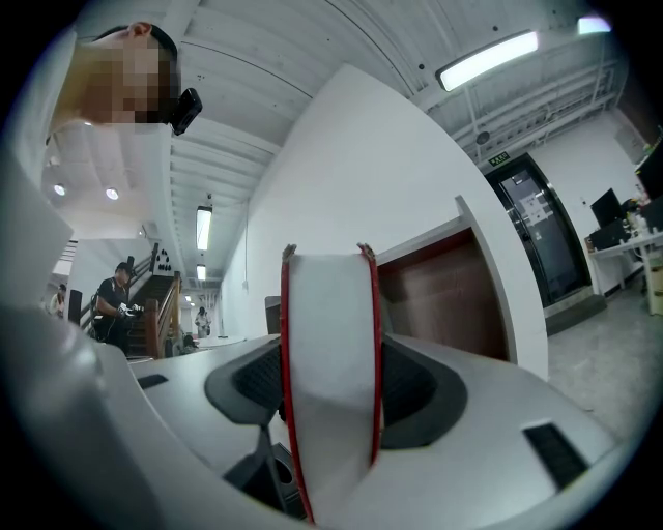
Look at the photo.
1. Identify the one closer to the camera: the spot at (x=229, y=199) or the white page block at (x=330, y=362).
the white page block at (x=330, y=362)
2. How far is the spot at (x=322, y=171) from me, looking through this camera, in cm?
75 centimeters
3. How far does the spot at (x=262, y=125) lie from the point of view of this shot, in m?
1.16 meters
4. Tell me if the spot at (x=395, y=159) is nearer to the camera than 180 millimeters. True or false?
false
